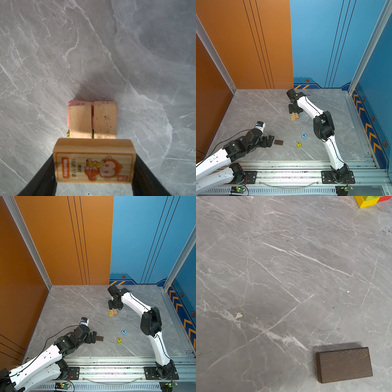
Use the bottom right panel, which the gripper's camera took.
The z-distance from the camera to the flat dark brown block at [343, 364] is 21 cm.
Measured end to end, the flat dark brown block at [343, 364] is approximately 6 cm.
